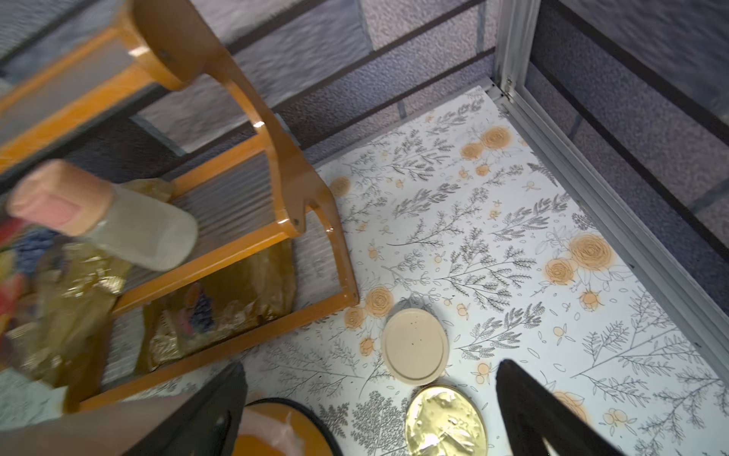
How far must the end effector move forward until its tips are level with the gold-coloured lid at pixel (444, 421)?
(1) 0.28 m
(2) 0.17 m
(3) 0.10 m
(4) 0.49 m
(3)

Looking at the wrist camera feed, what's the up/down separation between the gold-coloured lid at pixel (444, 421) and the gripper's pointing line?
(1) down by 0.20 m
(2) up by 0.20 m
(1)

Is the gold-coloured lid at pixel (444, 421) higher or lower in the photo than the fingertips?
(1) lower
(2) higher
(1)

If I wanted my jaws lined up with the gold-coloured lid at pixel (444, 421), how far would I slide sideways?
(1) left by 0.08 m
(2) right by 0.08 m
(2)

